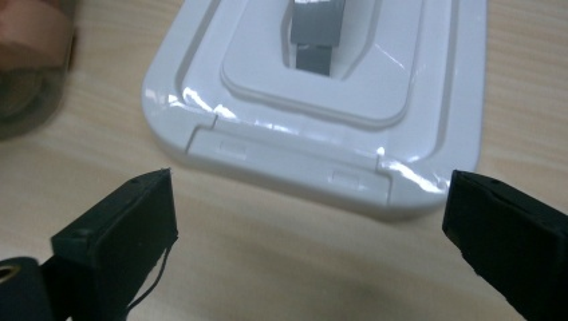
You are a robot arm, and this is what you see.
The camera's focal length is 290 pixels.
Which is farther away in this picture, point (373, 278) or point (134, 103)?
That's point (134, 103).
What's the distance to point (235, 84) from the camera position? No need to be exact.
148 mm or so.
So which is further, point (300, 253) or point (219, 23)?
The farther one is point (219, 23).
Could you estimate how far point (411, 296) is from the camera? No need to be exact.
About 120 mm.
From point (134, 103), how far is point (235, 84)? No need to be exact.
Around 56 mm, point to point.
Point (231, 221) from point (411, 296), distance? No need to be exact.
I get 83 mm.
